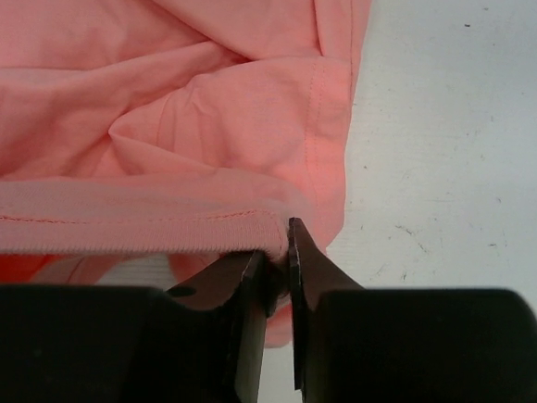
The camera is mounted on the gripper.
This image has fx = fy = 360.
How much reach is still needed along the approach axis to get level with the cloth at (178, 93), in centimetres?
Around 9.4 cm.

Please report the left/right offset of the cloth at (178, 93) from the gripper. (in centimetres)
6.4 cm to the left.

